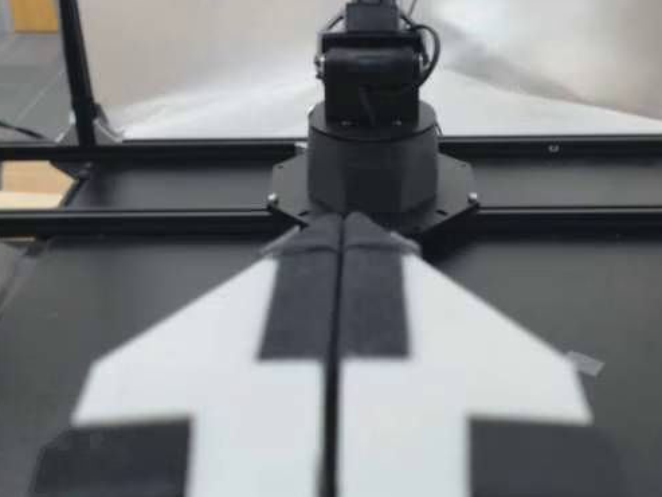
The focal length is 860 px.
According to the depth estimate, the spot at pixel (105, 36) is one hundred centimetres from the camera.
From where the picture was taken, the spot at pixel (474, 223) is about eighty centimetres away.
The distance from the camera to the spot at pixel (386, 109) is seventy centimetres.
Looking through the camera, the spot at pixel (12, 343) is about sixty-seven centimetres away.
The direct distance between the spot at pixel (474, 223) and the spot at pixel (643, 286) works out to sixteen centimetres.
